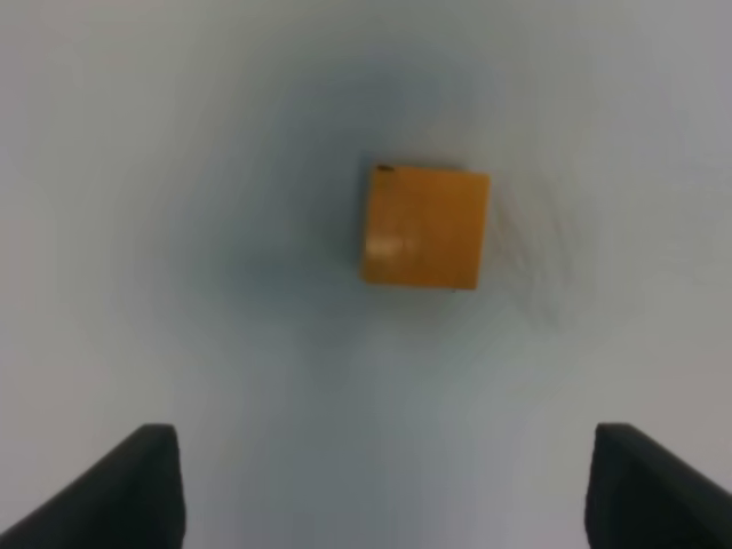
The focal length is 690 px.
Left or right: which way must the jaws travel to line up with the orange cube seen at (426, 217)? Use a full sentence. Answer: Relative to the end effector, the orange cube seen at (426, 217) falls on the right.
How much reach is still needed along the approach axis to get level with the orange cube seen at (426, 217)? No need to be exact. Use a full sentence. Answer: The approach depth from the fingertips to the orange cube seen at (426, 217) is about 5 in.
